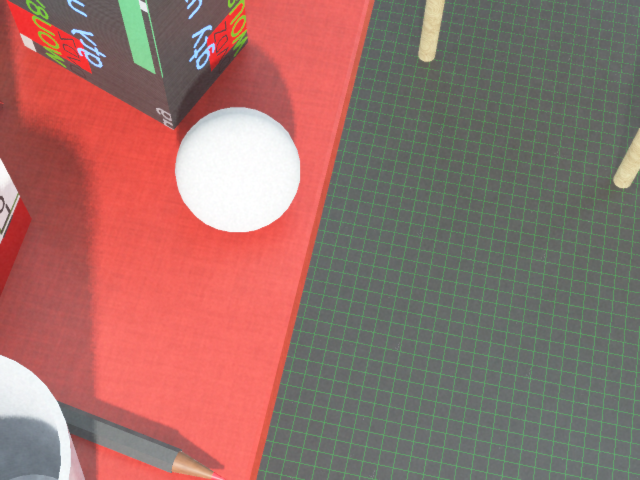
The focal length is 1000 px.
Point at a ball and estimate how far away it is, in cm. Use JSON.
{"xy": [237, 169], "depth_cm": 42.8}
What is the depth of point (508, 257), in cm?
150.0
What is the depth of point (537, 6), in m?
1.719
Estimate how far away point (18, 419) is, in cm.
36.7
